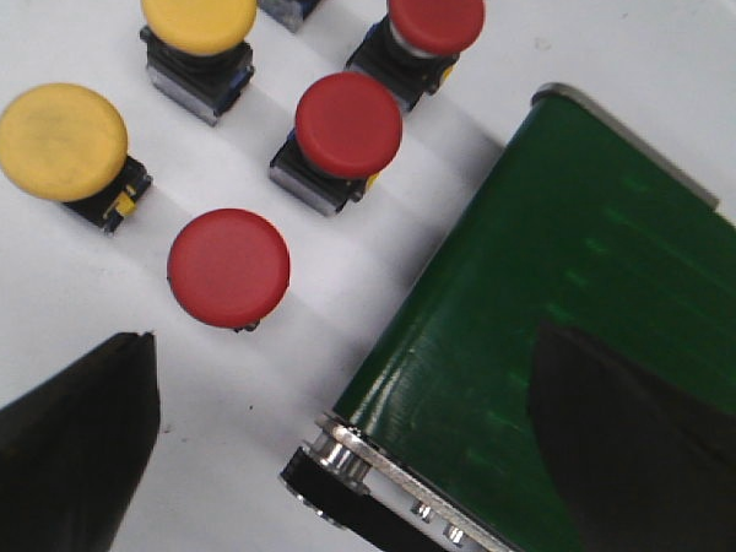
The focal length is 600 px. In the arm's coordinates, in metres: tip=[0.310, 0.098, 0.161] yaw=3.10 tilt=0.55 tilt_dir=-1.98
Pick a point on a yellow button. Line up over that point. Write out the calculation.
Yellow button: at (61, 138)
Going straight down, the gripper lands at: (257, 359)
Gap right in the image ≈ -0.071 m
Gap up in the image ≈ 0.070 m
Image right, in the arm's axes = (cos(yaw), sin(yaw)) = (cos(3.10), sin(3.10)) = (-0.999, 0.042)
Image up, in the arm's axes = (-sin(yaw), cos(yaw)) = (-0.042, -0.999)
Move = gap right × image right + gap up × image up = -0.071 × (-0.999, 0.042) + 0.070 × (-0.042, -0.999) = (0.068, -0.073) m
New position = tip + move = (0.310, 0.098) + (0.068, -0.073) = (0.378, 0.025) m
Length of the move = √(0.068² + (-0.073)²) = 0.100 m
Lined up to begin with (within 0.02 m)? 0.100 ≥ 0.02, so no
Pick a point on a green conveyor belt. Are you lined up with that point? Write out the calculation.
Green conveyor belt: at (579, 236)
Going straight down, the gripper lands at: (257, 359)
Gap right in the image ≈ 0.111 m
Gap up in the image ≈ 0.052 m
Image right, in the arm's axes = (cos(yaw), sin(yaw)) = (cos(3.10), sin(3.10)) = (-0.999, 0.042)
Image up, in the arm's axes = (-sin(yaw), cos(yaw)) = (-0.042, -0.999)
Move = gap right × image right + gap up × image up = 0.111 × (-0.999, 0.042) + 0.052 × (-0.042, -0.999) = (-0.113, -0.047) m
New position = tip + move = (0.310, 0.098) + (-0.113, -0.047) = (0.197, 0.051) m
Length of the move = √((-0.113)² + (-0.047)²) = 0.122 m
Lined up (within 0.02 m)? 0.122 ≥ 0.02, so no
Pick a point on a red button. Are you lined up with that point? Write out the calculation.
Red button: at (227, 269)
Going straight down, the gripper lands at: (257, 359)
Gap right in the image ≈ -0.019 m
Gap up in the image ≈ 0.032 m
Image right, in the arm's axes = (cos(yaw), sin(yaw)) = (cos(3.10), sin(3.10)) = (-0.999, 0.042)
Image up, in the arm's axes = (-sin(yaw), cos(yaw)) = (-0.042, -0.999)
Move = gap right × image right + gap up × image up = -0.019 × (-0.999, 0.042) + 0.032 × (-0.042, -0.999) = (0.018, -0.033) m
New position = tip + move = (0.310, 0.098) + (0.018, -0.033) = (0.328, 0.065) m
Length of the move = √(0.018² + (-0.033)²) = 0.038 m
Lined up (within 0.02 m)? 0.038 ≥ 0.02, so no
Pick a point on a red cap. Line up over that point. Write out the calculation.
Red cap: at (434, 0)
Going straight down, the gripper lands at: (257, 359)
Gap right in the image ≈ 0.051 m
Gap up in the image ≈ 0.136 m
Image right, in the arm's axes = (cos(yaw), sin(yaw)) = (cos(3.10), sin(3.10)) = (-0.999, 0.042)
Image up, in the arm's axes = (-sin(yaw), cos(yaw)) = (-0.042, -0.999)
Move = gap right × image right + gap up × image up = 0.051 × (-0.999, 0.042) + 0.136 × (-0.042, -0.999) = (-0.057, -0.134) m
New position = tip + move = (0.310, 0.098) + (-0.057, -0.134) = (0.253, -0.036) m
Length of the move = √((-0.057)² + (-0.134)²) = 0.146 m
Lined up to begin with (within 0.02 m)? 0.146 ≥ 0.02, so no
